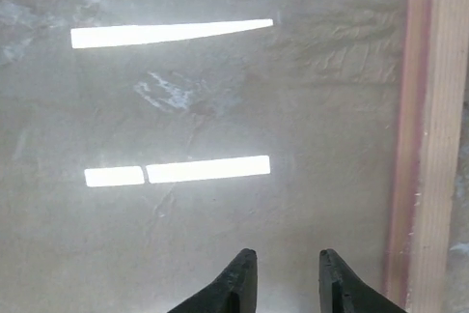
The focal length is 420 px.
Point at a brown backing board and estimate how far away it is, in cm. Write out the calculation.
Location: (413, 210)
Endpoints: (397, 145), (456, 151)
Size in pixels = √((456 - 397)² + (151 - 145)²) = 59 px
Real size ≈ 2.6 cm
Distance from the camera = focal length · real size / size in pixels = 420 · 2.6 / 59 = 18.5 cm
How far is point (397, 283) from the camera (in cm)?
18.9
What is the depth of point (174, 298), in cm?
19.3
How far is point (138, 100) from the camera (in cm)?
17.8
